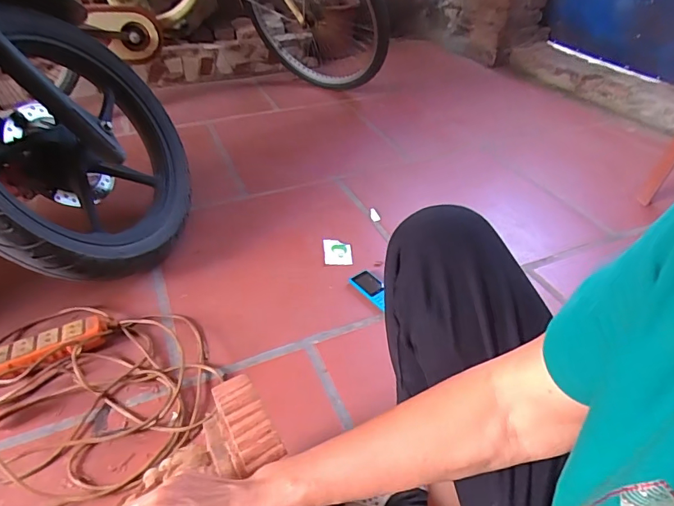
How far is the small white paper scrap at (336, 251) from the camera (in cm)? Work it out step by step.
Endpoints: (323, 252), (352, 252)
Physical size ≈ 6.4 cm
Size in pixels = 352 - 323 = 29 px
Focal length ≈ 450 px
Depth = focal length · physical size / size in pixels = 450 · 6.4 / 29 = 99.3 cm
